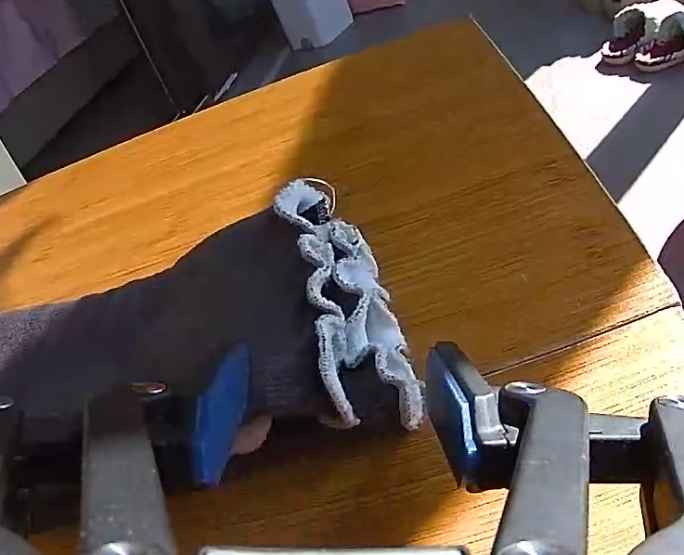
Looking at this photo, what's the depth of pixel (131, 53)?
about 239.3 cm
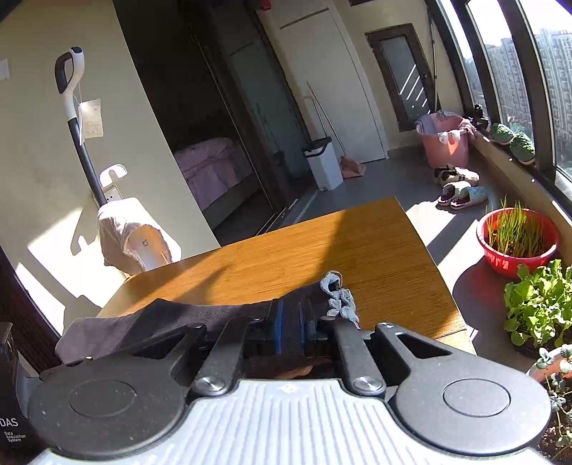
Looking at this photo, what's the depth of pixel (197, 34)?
about 130.2 cm
